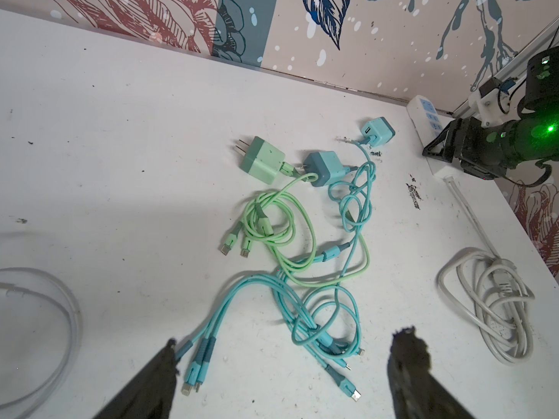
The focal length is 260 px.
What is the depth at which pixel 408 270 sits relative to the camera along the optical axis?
35.6 centimetres

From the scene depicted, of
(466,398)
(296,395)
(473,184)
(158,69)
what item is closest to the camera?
(296,395)

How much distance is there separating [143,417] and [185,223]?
0.21m

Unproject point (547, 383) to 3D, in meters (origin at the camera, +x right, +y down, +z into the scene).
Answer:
(0.371, 0.225, 0.356)

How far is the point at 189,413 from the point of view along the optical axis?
7.90 inches

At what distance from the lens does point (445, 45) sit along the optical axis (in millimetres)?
528

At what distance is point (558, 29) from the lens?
0.52m

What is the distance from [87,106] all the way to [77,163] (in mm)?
74

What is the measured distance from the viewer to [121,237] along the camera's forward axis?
0.24m

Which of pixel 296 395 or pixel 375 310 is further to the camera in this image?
pixel 375 310

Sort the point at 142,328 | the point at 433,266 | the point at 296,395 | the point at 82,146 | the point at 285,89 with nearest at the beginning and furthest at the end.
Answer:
1. the point at 142,328
2. the point at 296,395
3. the point at 82,146
4. the point at 433,266
5. the point at 285,89

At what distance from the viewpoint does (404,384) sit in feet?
0.27

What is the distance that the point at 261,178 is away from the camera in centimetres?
32.6

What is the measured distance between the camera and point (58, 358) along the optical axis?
0.19 meters

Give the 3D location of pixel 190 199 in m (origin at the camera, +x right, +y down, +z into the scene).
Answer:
(-0.097, -0.011, 0.283)

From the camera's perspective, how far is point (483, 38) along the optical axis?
1.730ft

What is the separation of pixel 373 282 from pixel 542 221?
508 mm

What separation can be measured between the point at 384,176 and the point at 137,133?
0.36 m

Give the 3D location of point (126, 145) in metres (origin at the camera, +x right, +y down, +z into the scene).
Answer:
(-0.167, -0.066, 0.284)

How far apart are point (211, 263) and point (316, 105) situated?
322mm

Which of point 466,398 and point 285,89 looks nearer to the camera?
point 466,398

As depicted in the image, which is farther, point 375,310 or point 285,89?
point 285,89

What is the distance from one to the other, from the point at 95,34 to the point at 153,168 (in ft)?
0.68
